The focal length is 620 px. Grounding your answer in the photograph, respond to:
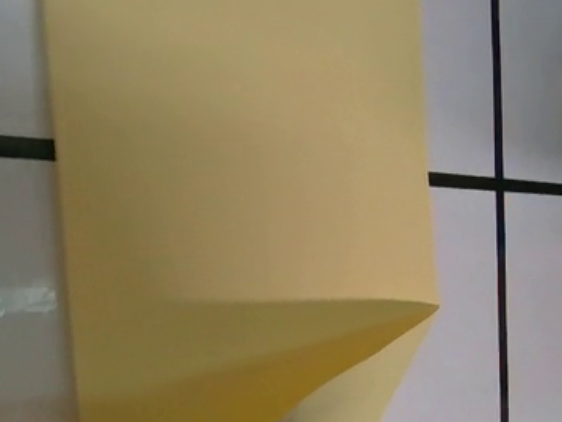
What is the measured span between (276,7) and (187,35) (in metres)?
0.025

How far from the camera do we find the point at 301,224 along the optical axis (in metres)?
0.142

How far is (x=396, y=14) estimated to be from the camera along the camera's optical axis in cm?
16.4

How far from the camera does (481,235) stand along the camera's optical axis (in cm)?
17.7

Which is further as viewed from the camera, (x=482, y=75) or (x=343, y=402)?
(x=482, y=75)

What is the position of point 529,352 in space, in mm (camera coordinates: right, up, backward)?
(75, -43, -187)

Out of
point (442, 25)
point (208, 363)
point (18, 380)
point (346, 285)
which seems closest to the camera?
point (18, 380)

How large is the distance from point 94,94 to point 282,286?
0.056 metres

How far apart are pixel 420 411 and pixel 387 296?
3.3 centimetres

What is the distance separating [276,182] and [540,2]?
12.0 centimetres

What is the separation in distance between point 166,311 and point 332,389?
47 mm

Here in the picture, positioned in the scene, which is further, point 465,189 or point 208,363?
point 465,189

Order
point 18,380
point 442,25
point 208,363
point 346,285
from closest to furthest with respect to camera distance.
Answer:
point 18,380 < point 208,363 < point 346,285 < point 442,25

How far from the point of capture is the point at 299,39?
0.145 m

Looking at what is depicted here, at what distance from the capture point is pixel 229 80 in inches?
5.26

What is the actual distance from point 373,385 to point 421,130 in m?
0.068

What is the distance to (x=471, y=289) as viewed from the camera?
0.174 m

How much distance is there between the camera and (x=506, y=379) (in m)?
0.180

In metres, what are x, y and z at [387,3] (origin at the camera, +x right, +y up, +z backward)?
(0.027, 0.053, -0.162)

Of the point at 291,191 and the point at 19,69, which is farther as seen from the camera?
the point at 291,191

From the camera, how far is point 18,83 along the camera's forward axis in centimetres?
10.9

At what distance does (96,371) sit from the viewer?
11.3 cm

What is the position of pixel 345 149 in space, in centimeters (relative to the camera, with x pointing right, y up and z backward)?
(1.5, 1.5, -15.1)
